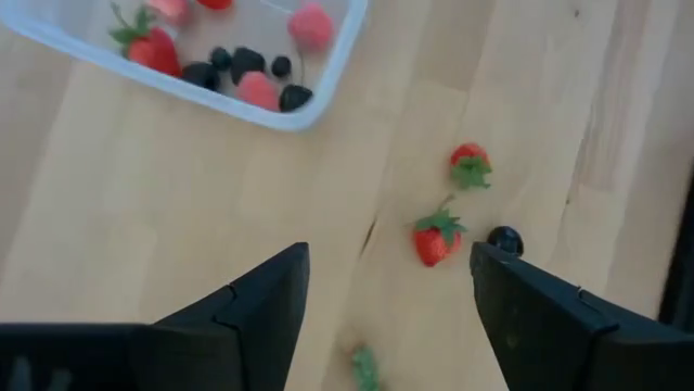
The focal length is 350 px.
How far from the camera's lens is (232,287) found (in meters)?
0.073

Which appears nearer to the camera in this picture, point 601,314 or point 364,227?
point 601,314

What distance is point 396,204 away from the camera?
260 mm

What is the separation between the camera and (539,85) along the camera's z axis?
0.885 ft

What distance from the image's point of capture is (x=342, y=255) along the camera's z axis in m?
0.257

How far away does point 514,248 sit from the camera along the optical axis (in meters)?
0.247

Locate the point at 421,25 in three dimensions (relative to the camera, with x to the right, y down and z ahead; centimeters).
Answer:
(5.4, -13.2, 26.6)

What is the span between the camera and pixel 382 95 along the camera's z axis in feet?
0.861

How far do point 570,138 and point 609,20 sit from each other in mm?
101

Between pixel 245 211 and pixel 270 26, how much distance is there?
13.7cm

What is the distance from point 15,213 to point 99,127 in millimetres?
83

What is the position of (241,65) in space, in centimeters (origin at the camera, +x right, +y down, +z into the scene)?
(-7.5, -9.2, 24.2)

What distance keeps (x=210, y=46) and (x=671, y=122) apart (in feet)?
1.183

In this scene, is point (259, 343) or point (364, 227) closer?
point (259, 343)

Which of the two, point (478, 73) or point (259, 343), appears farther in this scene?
point (478, 73)

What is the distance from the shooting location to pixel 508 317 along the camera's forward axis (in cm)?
8.4

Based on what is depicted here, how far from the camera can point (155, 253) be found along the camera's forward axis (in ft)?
0.817

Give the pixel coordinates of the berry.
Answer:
(502, 239)
